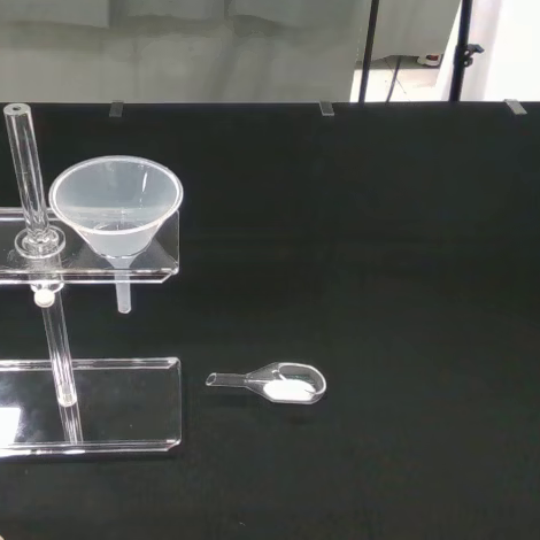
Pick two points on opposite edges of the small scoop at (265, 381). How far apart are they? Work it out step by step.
Actual size ≈ 10.6 cm
Opposite edges: (207, 378), (326, 385)
Apparent size = √((326 − 207)² + (385 − 378)²) = 119 px
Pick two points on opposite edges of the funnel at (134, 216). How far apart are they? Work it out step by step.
Actual size ≈ 7.5 cm
Opposite edges: (89, 246), (181, 186)
Apparent size = √((181 − 89)² + (246 − 186)²) = 110 px
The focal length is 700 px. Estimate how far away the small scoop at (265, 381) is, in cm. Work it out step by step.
Depth = focal length × actual size / apparent size = 700 × 10.6 / 119 = 62.4 cm
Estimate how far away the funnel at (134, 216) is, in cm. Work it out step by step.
Depth = focal length × actual size / apparent size = 700 × 7.5 / 110 = 47.7 cm
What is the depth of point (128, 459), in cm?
57.4
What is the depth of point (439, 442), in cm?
59.5
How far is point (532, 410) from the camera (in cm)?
62.3
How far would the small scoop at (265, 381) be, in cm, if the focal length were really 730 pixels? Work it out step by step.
Depth = focal length × actual size / apparent size = 730 × 10.6 / 119 = 65.0 cm
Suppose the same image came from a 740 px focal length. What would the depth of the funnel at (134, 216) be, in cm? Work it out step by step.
Depth = focal length × actual size / apparent size = 740 × 7.5 / 110 = 50.5 cm
